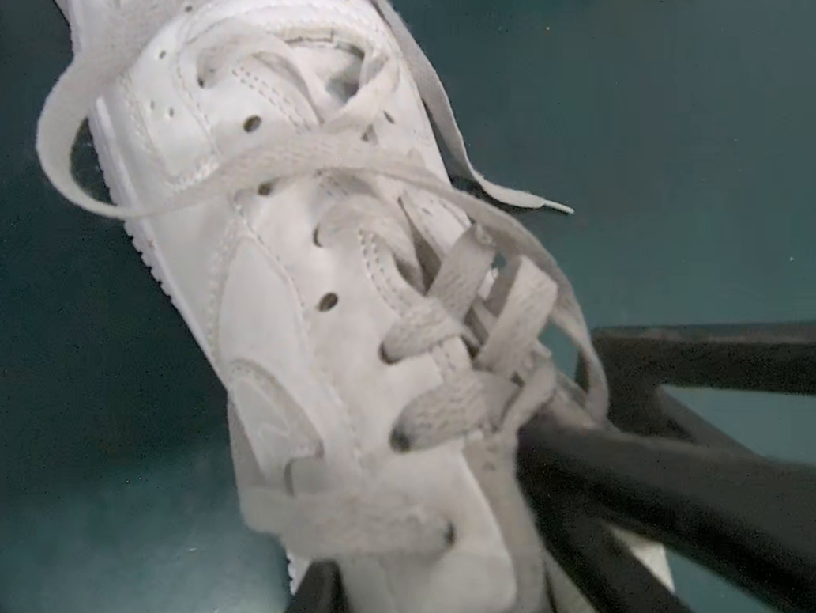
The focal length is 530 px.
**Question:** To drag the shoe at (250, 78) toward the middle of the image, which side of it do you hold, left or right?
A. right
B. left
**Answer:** A

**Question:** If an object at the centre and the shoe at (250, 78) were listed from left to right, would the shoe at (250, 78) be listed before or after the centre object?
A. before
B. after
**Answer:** A

